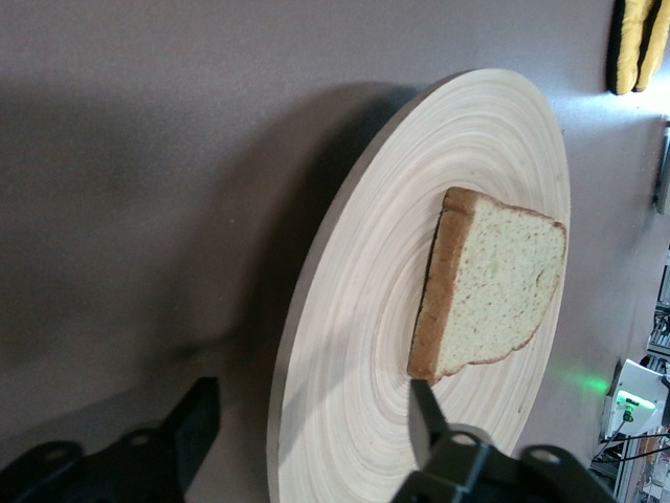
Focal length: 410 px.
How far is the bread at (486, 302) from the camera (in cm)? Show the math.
Real size: about 10.7 cm
Endpoints: (472, 364), (509, 206)
Size in pixels = sqrt((509 - 472)^2 + (364 - 206)^2) = 162 px
Distance from the camera = focal length * real size / size in pixels = 410 * 10.7 / 162 = 27.1 cm
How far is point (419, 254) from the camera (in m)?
0.24
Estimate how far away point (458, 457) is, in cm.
10.3
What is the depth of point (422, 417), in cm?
12.9
